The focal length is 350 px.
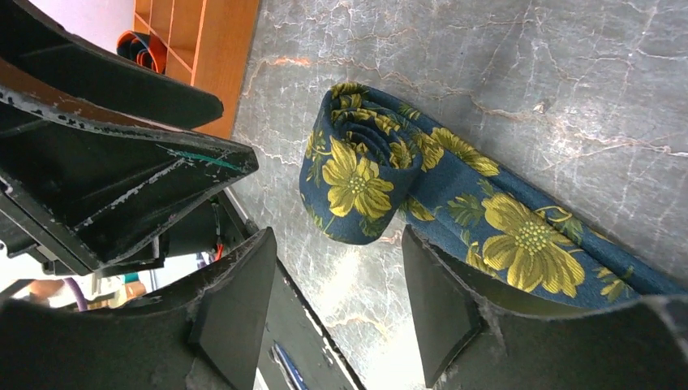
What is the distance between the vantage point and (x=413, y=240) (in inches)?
5.14

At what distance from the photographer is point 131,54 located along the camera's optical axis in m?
0.412

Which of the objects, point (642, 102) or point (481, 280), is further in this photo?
point (642, 102)

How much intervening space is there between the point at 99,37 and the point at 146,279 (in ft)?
1.415

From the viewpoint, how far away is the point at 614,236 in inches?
5.43

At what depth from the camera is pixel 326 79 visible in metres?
0.263

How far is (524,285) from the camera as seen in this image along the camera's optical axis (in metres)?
0.149

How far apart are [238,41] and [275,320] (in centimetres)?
27.1

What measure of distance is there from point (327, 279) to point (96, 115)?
193 mm

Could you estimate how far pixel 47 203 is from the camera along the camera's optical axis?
0.396ft

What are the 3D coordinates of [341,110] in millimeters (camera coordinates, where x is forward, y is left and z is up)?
(198, 0, 49)

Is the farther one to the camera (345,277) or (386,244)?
(345,277)

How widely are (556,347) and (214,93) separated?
0.363m

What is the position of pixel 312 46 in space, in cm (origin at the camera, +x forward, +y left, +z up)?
(27.2, 2.3, 11.6)

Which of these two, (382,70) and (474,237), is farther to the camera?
(382,70)

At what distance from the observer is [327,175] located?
173mm

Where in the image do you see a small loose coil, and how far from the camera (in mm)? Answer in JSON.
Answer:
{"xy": [361, 166], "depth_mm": 158}

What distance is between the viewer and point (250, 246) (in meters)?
0.119
